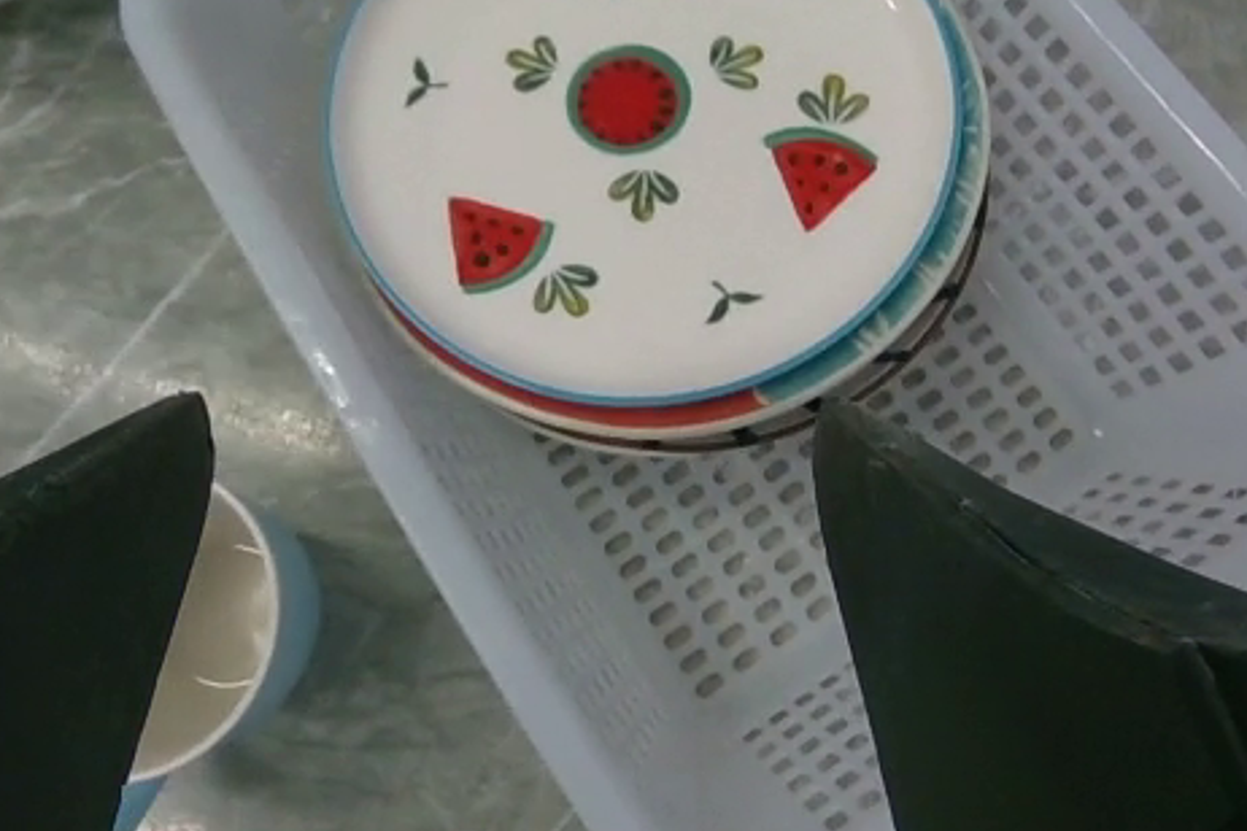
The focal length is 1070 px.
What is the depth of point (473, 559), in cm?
28.2
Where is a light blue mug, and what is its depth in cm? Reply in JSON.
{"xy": [273, 616], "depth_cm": 27.9}
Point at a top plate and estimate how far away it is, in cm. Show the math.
Position in the image: (646, 109)
Edge pixels: (330, 122), (959, 122)
Span in the image = 959 - 330 = 629 px
Actual span ≈ 20.4 cm
Depth = focal length · actual span / span in the image = 1070 · 20.4 / 629 = 34.7 cm
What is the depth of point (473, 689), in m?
0.37
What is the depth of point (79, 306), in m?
0.41
